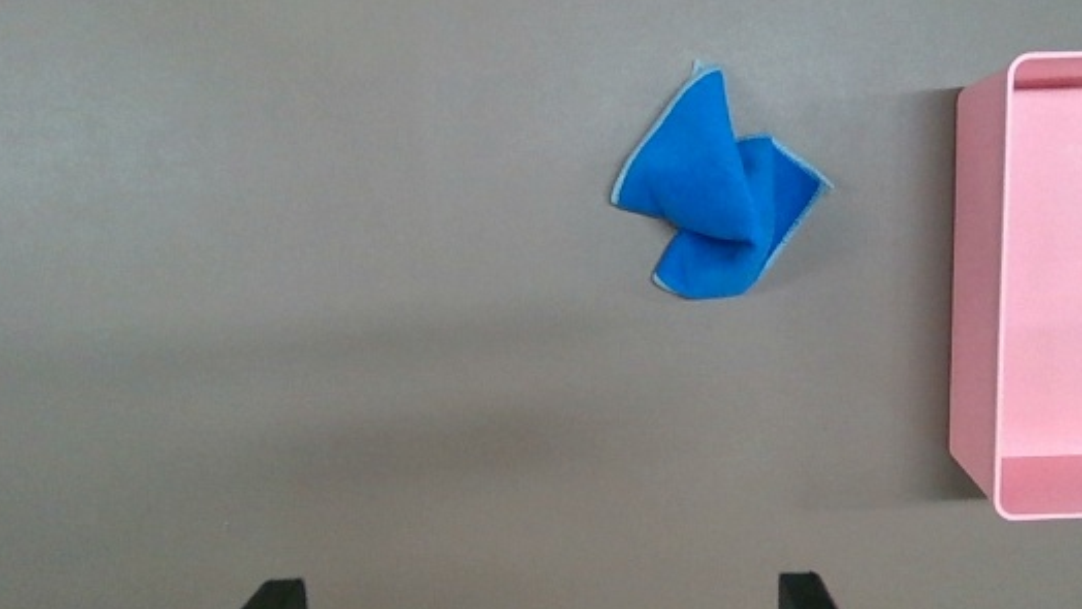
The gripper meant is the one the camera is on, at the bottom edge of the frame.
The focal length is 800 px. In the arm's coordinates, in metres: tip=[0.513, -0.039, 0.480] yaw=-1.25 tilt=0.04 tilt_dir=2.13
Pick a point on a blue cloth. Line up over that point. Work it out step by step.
Blue cloth: pixel (734, 199)
Where the gripper would land: (606, 294)
Offset right in the image ≈ 0.092 m
Offset up in the image ≈ 0.076 m
Image right, in the arm's axes = (cos(yaw), sin(yaw)) = (cos(-1.25), sin(-1.25)) = (0.315, -0.949)
Image up, in the arm's axes = (-sin(yaw), cos(yaw)) = (0.949, 0.315)
Move = offset right × image right + offset up × image up = 0.092 × (0.315, -0.949) + 0.076 × (0.949, 0.315) = (0.101, -0.063) m
Goal = tip + move = (0.513, -0.039) + (0.101, -0.063) = (0.614, -0.102) m
Length of the move = √(0.101² + (-0.063)²) = 0.119 m
Already lined up (within 0.02 m)? 0.119 ≥ 0.02, so no
